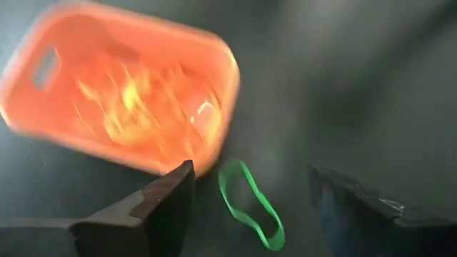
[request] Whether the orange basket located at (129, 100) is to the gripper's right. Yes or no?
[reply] no
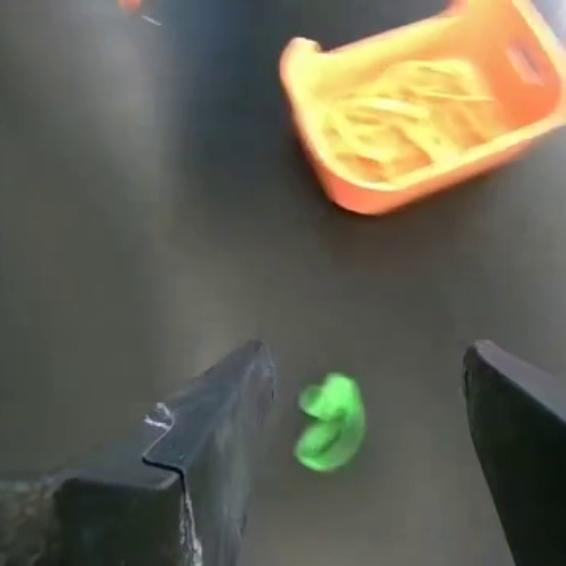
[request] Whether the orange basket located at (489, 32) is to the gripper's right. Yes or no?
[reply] yes
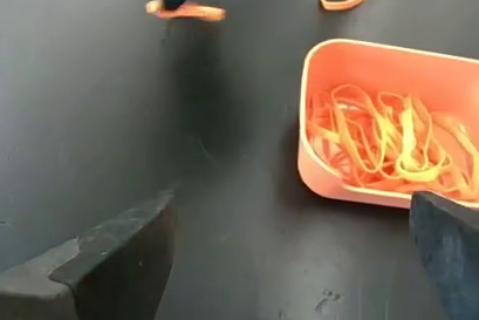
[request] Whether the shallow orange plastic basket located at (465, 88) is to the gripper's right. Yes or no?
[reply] yes
